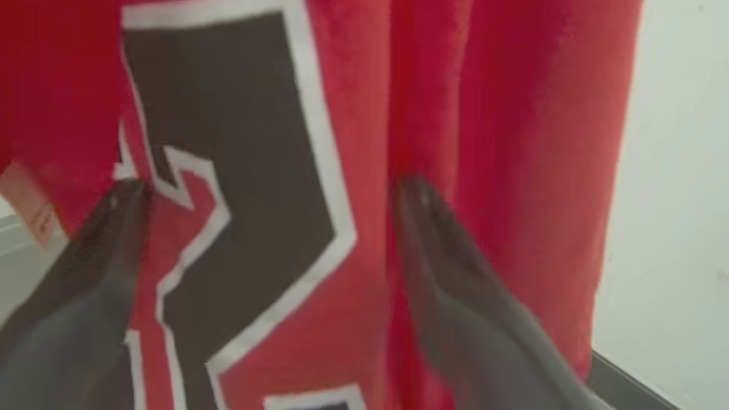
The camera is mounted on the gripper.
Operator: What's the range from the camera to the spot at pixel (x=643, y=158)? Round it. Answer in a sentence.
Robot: In camera coordinates, the spot at pixel (x=643, y=158) has a depth of 59 cm.
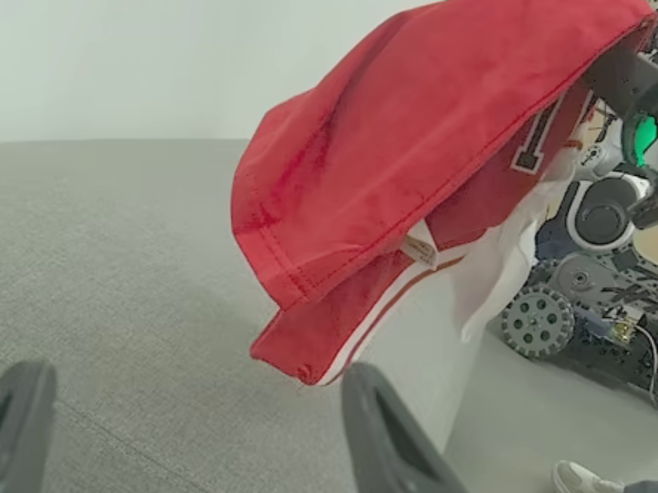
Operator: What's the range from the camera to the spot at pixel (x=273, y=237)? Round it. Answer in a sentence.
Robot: In camera coordinates, the spot at pixel (x=273, y=237) has a depth of 36 cm.
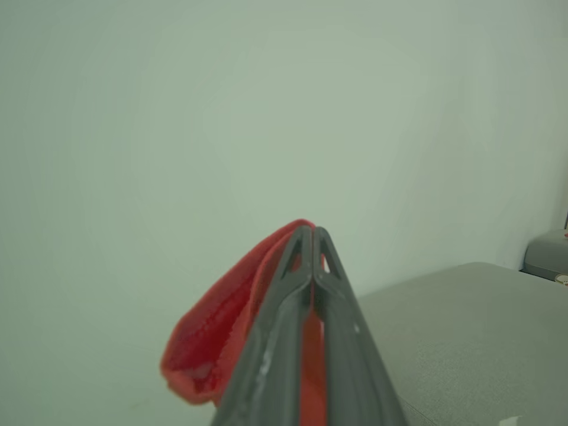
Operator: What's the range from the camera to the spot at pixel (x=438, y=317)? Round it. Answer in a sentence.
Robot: In camera coordinates, the spot at pixel (x=438, y=317) has a depth of 68 cm.
